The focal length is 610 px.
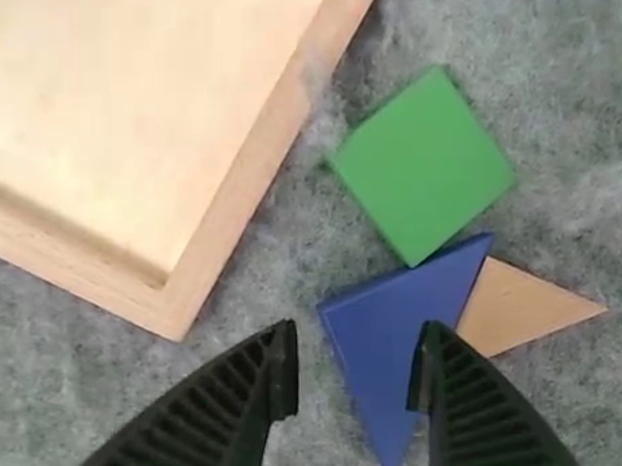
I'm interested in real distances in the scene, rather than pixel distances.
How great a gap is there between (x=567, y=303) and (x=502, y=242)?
0.074 feet

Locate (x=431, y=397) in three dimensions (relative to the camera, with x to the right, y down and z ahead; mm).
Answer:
(22, 30, 111)

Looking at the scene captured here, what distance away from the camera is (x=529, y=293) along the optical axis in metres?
0.153

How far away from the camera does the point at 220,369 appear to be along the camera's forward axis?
114 millimetres

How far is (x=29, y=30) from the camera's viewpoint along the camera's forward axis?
15.0 centimetres

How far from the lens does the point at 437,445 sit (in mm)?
93

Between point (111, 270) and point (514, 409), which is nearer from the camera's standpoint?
point (514, 409)

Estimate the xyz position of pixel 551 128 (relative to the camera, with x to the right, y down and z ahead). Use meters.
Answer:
(0.062, -0.027, 0.156)

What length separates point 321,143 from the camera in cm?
15.1

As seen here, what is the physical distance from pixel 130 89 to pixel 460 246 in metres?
0.091

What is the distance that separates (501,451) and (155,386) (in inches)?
3.86

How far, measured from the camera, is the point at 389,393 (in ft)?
0.505

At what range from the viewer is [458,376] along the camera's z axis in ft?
0.358

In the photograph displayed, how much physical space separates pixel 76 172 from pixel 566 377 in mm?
139

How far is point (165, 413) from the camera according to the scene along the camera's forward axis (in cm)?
10.0

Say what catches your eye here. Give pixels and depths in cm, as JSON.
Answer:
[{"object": "dark blue triangle", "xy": [396, 324], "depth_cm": 15.2}, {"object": "green square", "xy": [422, 164], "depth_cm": 15.0}, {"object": "tan triangle", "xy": [532, 311], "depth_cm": 15.4}]

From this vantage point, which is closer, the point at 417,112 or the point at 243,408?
the point at 243,408
